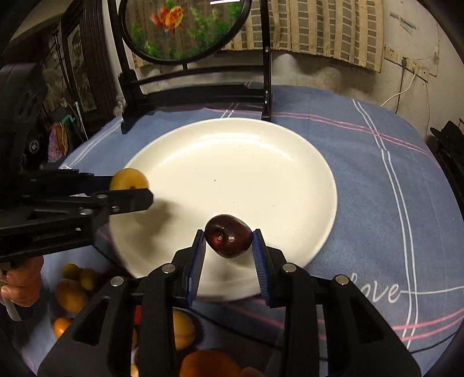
how wide is the wrinkled dark purple fruit at (228, 235), more than 7 centimetres?
(A) Yes (B) No
B

Looking at this photo, what's the depth of the white plate at (257, 172)?
(A) 15.1 centimetres (B) 21.6 centimetres
B

Checking: how far is the wrinkled dark purple fruit at (228, 235) from my camera right now?
(A) 3.1 centimetres (B) 10.7 centimetres (C) 5.8 centimetres
B

